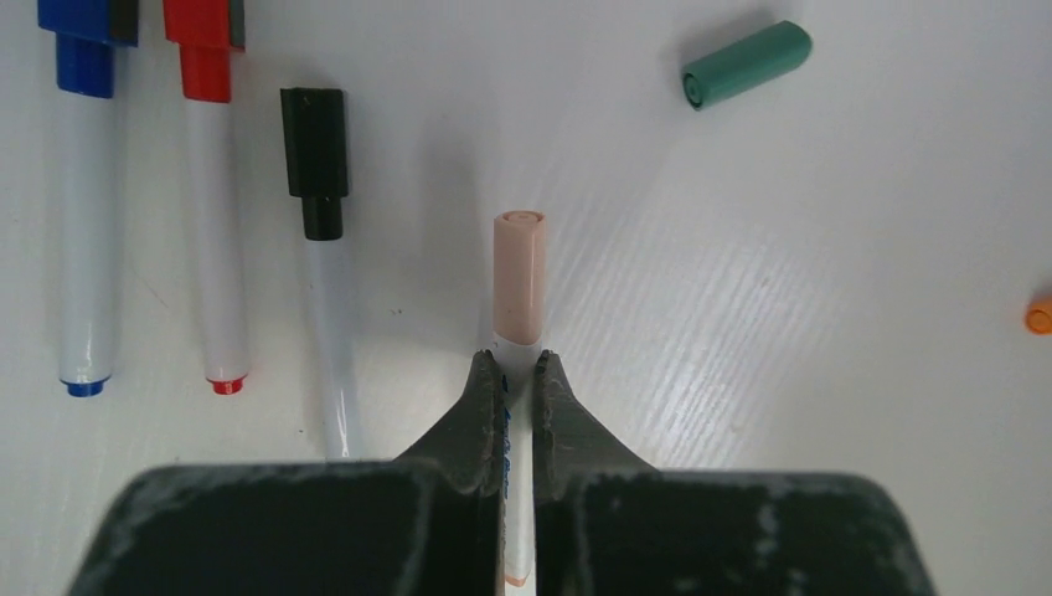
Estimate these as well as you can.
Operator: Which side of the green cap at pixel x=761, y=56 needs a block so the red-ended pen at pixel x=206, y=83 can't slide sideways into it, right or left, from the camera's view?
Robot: Left
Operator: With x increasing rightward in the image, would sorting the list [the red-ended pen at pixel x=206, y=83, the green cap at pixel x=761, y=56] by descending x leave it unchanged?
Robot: No
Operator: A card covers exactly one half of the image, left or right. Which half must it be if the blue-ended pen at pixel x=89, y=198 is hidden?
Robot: Left
